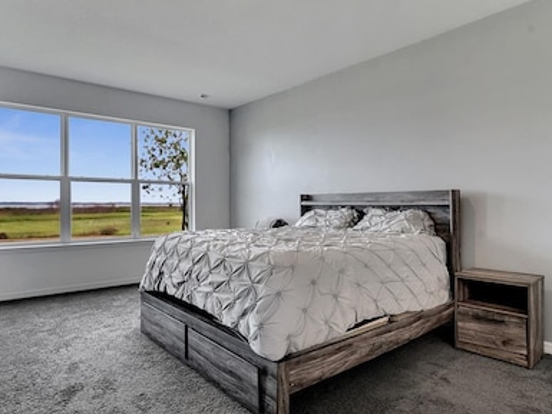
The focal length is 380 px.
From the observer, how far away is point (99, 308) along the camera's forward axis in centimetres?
407

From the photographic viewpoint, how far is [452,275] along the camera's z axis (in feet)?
9.93

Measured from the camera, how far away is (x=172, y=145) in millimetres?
5729

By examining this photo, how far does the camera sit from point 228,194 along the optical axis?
6.16 meters

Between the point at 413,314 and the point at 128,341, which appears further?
the point at 128,341

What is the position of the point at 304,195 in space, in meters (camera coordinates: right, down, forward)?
(0.37, -0.14, 4.59)

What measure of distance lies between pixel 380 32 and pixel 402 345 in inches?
103

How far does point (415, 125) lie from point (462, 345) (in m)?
1.97

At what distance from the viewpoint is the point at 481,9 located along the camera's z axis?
2841 millimetres

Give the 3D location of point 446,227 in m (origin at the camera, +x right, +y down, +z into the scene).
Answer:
(1.46, 0.17, 3.13)

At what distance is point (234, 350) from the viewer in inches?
83.3

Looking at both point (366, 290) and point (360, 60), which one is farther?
point (360, 60)

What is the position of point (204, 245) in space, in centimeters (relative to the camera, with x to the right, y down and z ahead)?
(-48, 26, 260)

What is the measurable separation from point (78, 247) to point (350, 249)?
381 cm

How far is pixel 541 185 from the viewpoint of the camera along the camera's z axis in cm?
269

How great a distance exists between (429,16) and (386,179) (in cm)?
152

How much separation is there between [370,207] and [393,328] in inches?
64.8

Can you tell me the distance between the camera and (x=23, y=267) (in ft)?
14.7

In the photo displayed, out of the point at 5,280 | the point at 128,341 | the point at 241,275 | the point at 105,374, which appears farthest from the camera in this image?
the point at 5,280

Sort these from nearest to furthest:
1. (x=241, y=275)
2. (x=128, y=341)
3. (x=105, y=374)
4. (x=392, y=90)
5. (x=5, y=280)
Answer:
(x=241, y=275) < (x=105, y=374) < (x=128, y=341) < (x=392, y=90) < (x=5, y=280)

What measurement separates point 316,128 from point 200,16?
6.54ft

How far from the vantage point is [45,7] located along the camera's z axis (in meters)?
2.98
